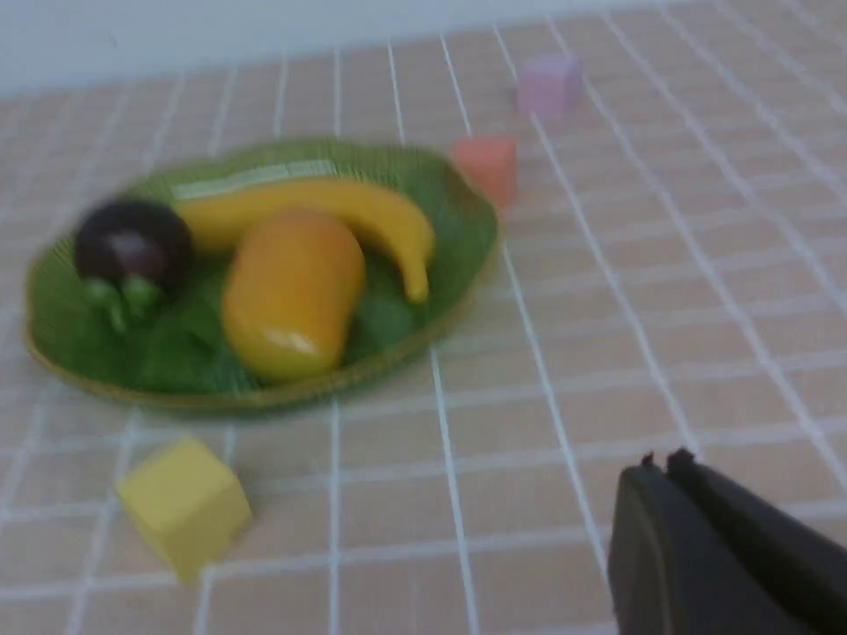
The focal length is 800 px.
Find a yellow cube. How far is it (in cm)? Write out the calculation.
Pixel: (182, 495)
Edge pixels: (148, 459), (226, 549)
Size in pixels = √((226 − 148)² + (549 − 459)²) = 119 px
True size ≈ 4.6 cm
Distance from the camera = focal length × true size / size in pixels = 800 × 4.6 / 119 = 30.9 cm
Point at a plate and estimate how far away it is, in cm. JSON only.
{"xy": [166, 367], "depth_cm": 41.1}
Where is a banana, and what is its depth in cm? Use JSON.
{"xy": [390, 226], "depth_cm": 42.6}
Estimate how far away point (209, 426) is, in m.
0.373
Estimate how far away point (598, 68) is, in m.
0.624
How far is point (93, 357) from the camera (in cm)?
40.6
